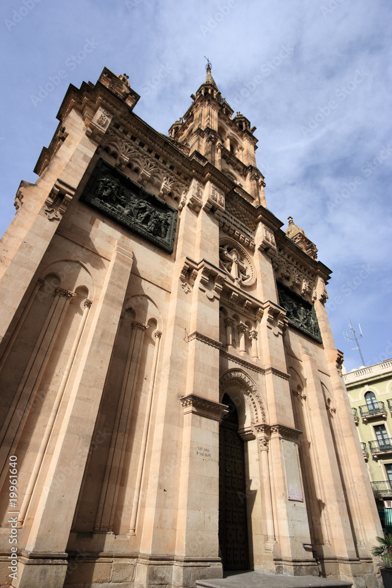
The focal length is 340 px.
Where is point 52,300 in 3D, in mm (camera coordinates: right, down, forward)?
(-4099, 176, 9805)

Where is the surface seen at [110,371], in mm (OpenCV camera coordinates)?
(-2519, 2302, 10141)

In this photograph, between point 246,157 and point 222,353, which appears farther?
point 246,157

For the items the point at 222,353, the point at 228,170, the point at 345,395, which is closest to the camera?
the point at 222,353

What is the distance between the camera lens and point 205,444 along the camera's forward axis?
1012 centimetres

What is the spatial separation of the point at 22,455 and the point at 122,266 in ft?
19.5

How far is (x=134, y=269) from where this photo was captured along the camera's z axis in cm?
1231

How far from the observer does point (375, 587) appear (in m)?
13.7

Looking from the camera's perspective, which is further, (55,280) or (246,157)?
(246,157)

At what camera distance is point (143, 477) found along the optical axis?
945 centimetres

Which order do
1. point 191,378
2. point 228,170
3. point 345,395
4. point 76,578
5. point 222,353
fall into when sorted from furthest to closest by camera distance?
point 228,170, point 345,395, point 222,353, point 191,378, point 76,578

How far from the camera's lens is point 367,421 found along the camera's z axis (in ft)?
104

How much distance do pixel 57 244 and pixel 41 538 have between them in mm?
7470

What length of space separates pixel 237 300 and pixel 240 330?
4.53 feet

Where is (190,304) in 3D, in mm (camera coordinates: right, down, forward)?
(-222, 388, 12945)

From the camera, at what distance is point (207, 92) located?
79.6 ft

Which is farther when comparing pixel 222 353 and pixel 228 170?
pixel 228 170

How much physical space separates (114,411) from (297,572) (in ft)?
24.6

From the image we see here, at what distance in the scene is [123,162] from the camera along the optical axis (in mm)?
14234

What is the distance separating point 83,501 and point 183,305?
6.67 m

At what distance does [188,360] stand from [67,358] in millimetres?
3951

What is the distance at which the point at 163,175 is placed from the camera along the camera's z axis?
15.7 meters

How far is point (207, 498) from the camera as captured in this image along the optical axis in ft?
31.0
